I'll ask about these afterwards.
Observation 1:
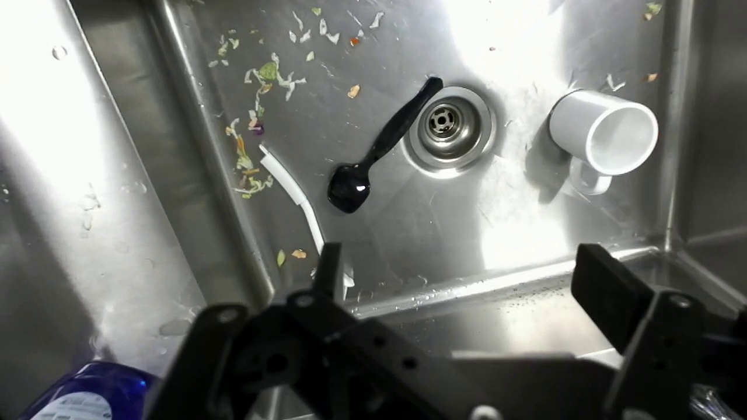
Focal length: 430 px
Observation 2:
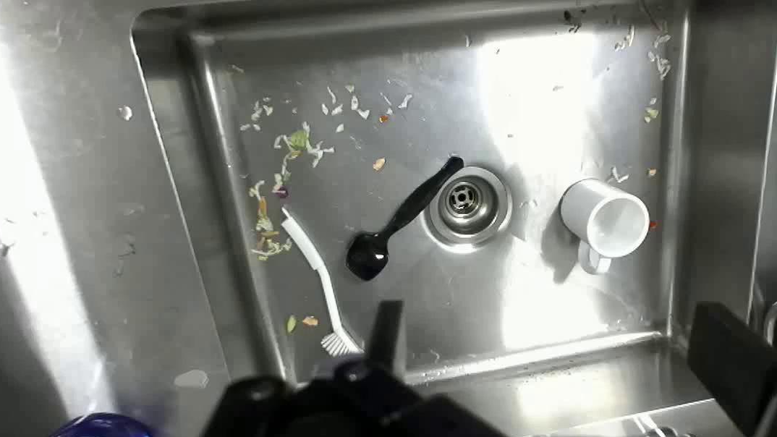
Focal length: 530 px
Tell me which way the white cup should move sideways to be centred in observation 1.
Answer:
Left
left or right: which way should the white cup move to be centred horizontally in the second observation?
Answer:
Left
